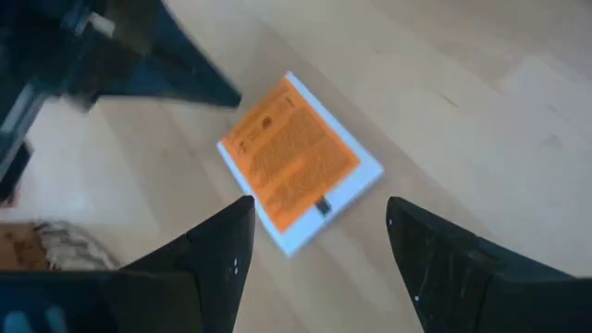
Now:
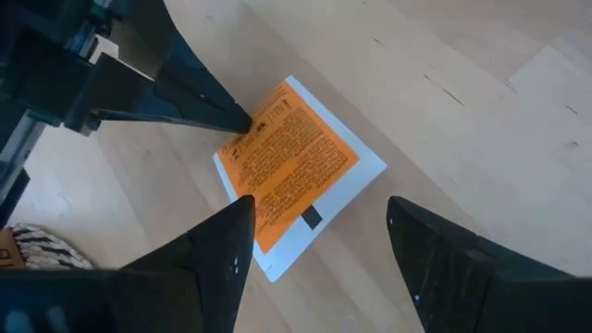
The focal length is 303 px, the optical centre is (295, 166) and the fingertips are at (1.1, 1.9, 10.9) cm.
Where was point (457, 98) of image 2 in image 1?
[452, 101]
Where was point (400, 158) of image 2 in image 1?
[401, 158]
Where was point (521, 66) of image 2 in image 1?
[509, 73]
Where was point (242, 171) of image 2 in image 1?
[251, 165]
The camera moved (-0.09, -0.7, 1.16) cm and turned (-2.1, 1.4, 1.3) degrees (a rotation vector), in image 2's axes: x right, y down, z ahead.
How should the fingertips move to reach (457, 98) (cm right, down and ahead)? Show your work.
Same point in image 1: (452, 101)
Lens distortion: small
Without the rotation = (452, 101) rotated by (2.1, -1.4, -1.3) degrees = (442, 87)
Parallax in x = 442 - 457 = -15 px
Pixels from centre = 442 - 295 = 147 px
Depth = (focal length * move right - pixels from centre * move ahead) / parallax = (303 * (-0.09) - 147 * 1.16) / (-15) = (-27.27 - 170.52) / (-15) = -197.79 / (-15) = 13.2 cm
Right of the camera = (x - centre x) * depth / focal length = (457 - 295) * 13.2 / 303 = 7.1 cm
Down from the camera = (y - centre y) * depth / focal length = (98 - 166) * 13.2 / 303 = -3.0 cm
Offset = (right, down, depth) - fingertips = (7.1, -3.0, 13.2) - (1.1, 1.9, 10.9) = (6.0, -4.9, 2.3) cm
Is that point where the fingertips would close? no
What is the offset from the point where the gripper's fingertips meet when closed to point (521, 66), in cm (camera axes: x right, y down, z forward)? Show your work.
Same point in image 1: (509, 73)
Lens distortion: small
Without the rotation = (509, 73) rotated by (2.1, -1.4, -1.3) degrees = (498, 58)
Parallax in x = 498 - 521 = -23 px
Pixels from centre = 498 - 295 = 203 px
Depth = (focal length * move right - pixels from centre * move ahead) / parallax = (303 * (-0.09) - 203 * 1.16) / (-23) = (-27.27 - 235.48) / (-23) = -262.75 / (-23) = 11.4 cm
Right of the camera = (x - centre x) * depth / focal length = (521 - 295) * 11.4 / 303 = 8.5 cm
Down from the camera = (y - centre y) * depth / focal length = (66 - 166) * 11.4 / 303 = -3.8 cm
Offset = (right, down, depth) - fingertips = (8.5, -3.8, 11.4) - (1.1, 1.9, 10.9) = (7.4, -5.7, 0.5) cm
Is that point where the fingertips would close? no
